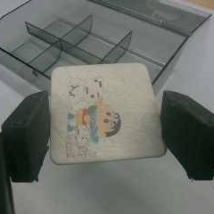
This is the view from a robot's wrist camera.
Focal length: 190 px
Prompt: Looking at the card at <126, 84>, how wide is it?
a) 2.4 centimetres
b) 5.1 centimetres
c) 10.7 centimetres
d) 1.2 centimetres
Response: b

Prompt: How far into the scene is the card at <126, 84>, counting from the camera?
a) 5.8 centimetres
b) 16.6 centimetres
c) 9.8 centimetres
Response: c

